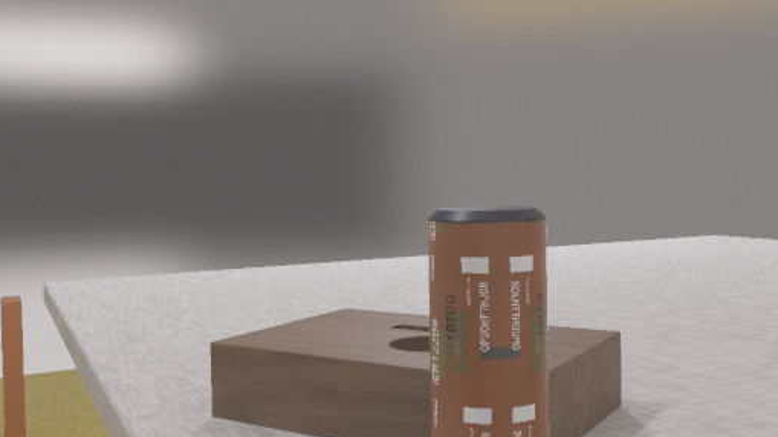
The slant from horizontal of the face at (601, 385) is 90°.
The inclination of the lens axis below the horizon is 3°.
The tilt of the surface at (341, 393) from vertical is 0°.
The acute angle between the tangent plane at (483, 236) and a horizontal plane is 90°.
